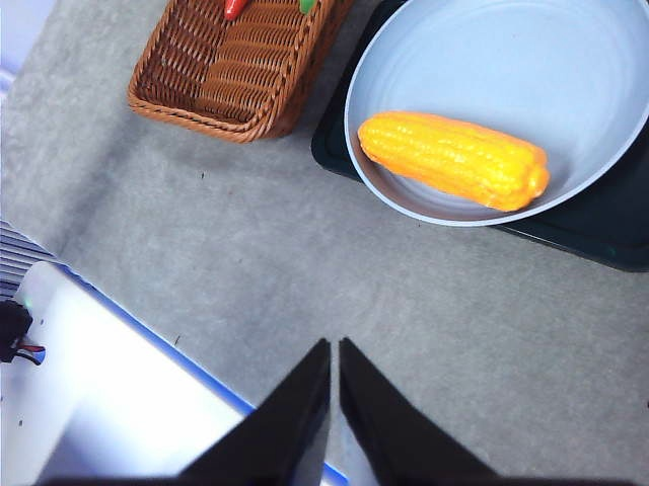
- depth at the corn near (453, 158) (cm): 28
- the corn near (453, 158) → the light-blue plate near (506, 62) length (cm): 10
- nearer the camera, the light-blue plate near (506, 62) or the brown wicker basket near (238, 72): light-blue plate
